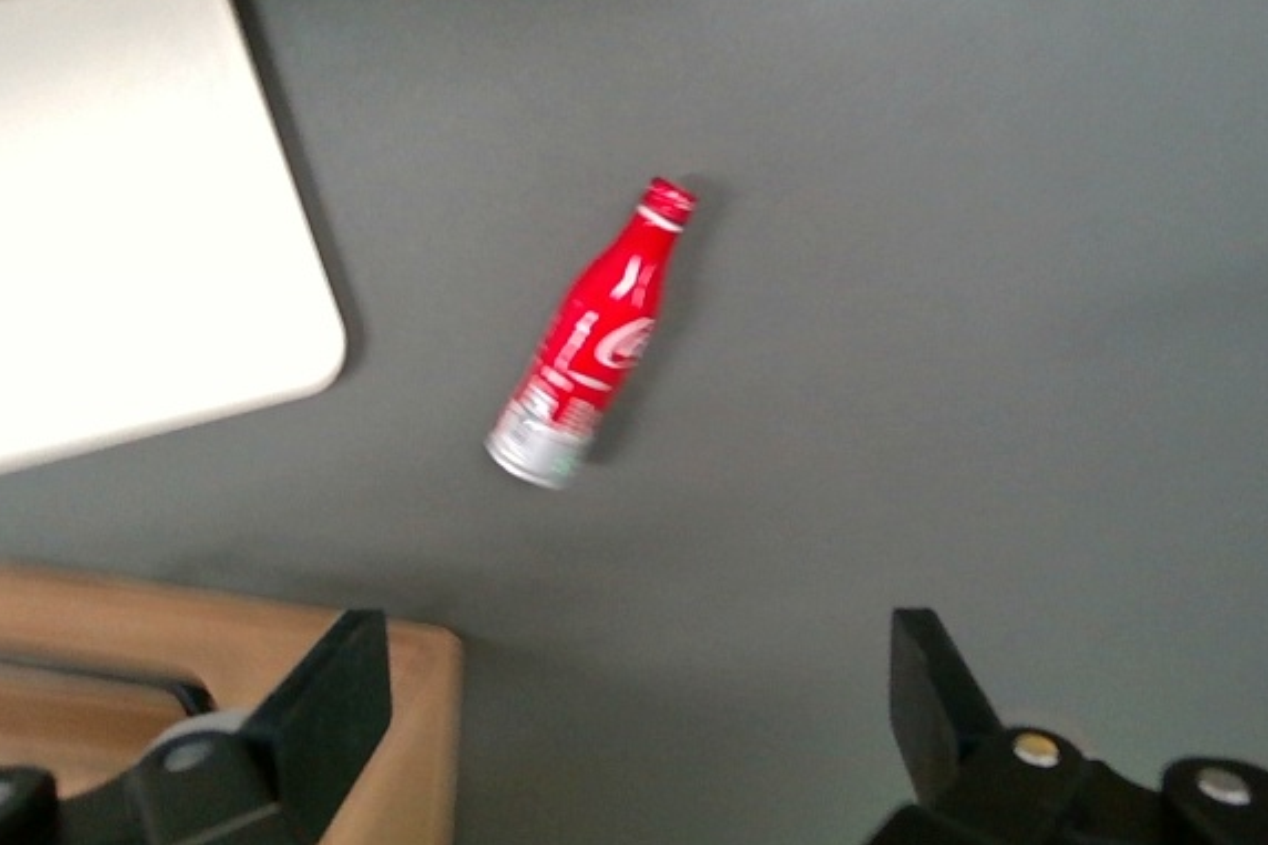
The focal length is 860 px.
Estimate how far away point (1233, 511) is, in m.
0.518
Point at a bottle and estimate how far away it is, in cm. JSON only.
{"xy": [601, 324], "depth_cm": 45.7}
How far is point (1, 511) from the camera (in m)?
0.538
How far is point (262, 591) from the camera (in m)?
0.547
